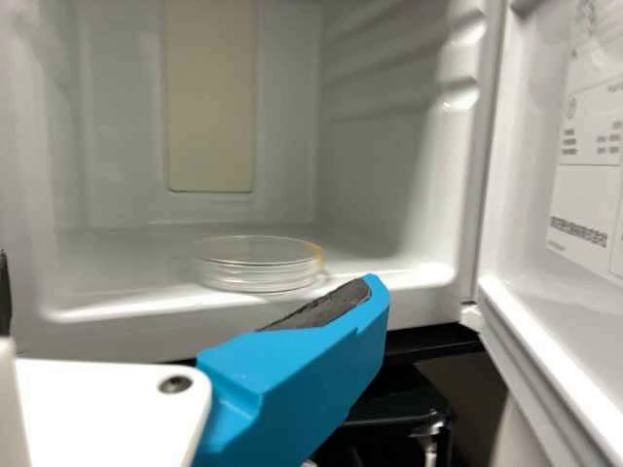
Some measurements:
**Is pixel (401,328) less than 20 cm away from where the picture was taken?**
No.

**Is pixel (245,56) nearer the camera than pixel (191,284) is?**
No.

**Which object has the greater depth, pixel (240,109) or pixel (18,323)?**
pixel (240,109)

